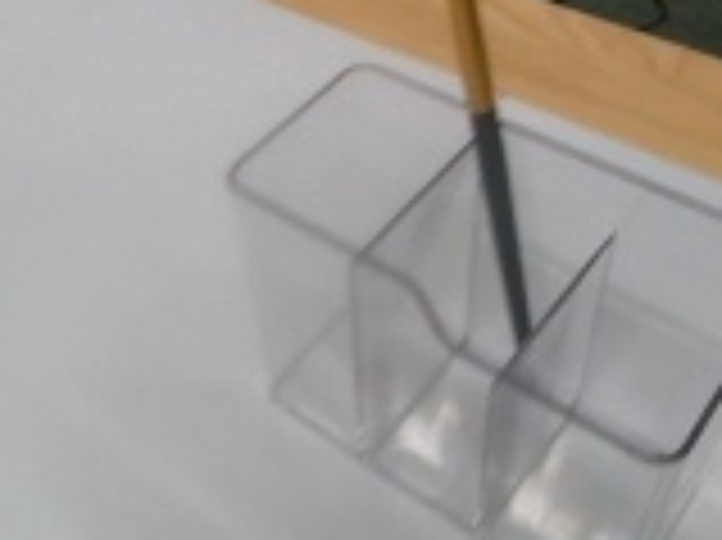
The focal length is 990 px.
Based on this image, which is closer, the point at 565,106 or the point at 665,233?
the point at 665,233

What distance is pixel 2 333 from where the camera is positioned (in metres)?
0.352

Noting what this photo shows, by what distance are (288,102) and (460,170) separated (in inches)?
7.06

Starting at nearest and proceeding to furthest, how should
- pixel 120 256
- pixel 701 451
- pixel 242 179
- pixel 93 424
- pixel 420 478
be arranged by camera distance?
pixel 701 451 → pixel 242 179 → pixel 420 478 → pixel 93 424 → pixel 120 256

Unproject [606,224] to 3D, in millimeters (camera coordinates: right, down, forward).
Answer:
(63, -12, 264)

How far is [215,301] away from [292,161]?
10.3 centimetres

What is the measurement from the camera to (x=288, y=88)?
0.438 metres

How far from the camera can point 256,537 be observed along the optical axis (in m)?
0.299

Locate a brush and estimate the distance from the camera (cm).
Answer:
[483,142], 26.5 cm

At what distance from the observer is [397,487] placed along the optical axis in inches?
12.19

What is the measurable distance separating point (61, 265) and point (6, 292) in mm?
23

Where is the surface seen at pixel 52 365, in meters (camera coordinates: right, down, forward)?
(-0.109, 0.034, 0.341)

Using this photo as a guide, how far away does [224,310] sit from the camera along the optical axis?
0.356m

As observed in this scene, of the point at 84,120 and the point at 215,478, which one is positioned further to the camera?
the point at 84,120

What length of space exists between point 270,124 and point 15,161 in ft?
0.365

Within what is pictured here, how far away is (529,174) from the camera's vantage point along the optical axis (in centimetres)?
26.8

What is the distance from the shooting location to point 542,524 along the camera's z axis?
0.871 feet

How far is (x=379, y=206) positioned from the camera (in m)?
0.298
